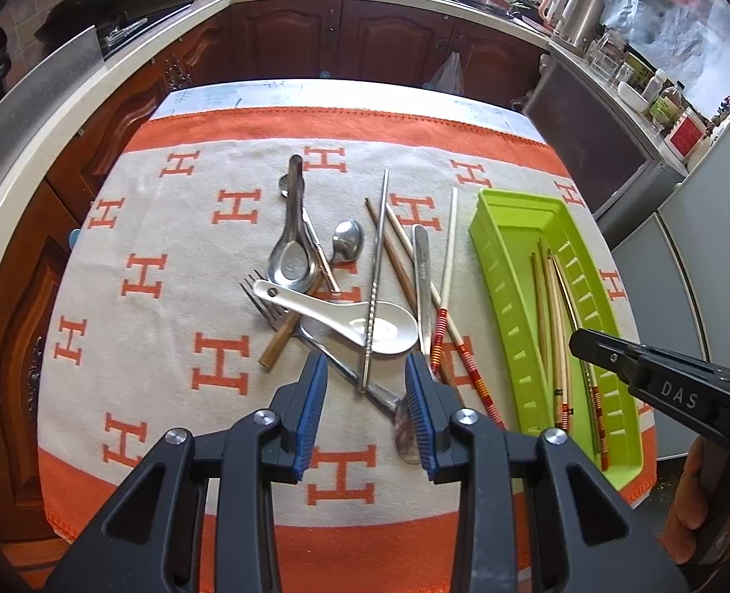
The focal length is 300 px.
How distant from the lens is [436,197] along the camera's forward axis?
301 millimetres

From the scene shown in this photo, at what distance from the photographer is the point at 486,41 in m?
0.675

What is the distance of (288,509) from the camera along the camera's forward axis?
0.546ft

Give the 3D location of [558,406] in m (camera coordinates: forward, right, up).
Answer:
(0.213, 0.168, -0.099)

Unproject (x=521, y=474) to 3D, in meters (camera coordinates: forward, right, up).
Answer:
(0.066, 0.044, -0.051)

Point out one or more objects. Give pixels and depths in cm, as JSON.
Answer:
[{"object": "fork", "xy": [274, 317], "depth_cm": 22.2}, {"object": "white ceramic spoon", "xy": [361, 320], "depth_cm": 22.7}, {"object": "lime green tray", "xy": [518, 313], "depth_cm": 21.1}, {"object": "cloth", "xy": [179, 273], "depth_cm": 22.7}, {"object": "metal chopstick", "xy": [375, 283], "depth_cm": 24.5}]

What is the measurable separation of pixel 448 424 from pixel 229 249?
23.1cm

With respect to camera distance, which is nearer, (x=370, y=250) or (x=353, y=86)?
(x=370, y=250)

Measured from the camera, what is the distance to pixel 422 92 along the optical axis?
0.413 m

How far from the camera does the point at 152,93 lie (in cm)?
38.1

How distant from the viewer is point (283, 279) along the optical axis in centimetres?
23.5

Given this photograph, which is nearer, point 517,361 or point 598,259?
point 517,361

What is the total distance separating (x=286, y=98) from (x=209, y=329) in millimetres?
347

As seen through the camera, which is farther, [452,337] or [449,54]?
[449,54]

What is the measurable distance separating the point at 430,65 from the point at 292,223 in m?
0.946

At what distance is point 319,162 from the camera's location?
0.986 ft

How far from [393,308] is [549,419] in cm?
14.6

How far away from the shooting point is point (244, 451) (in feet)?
0.216
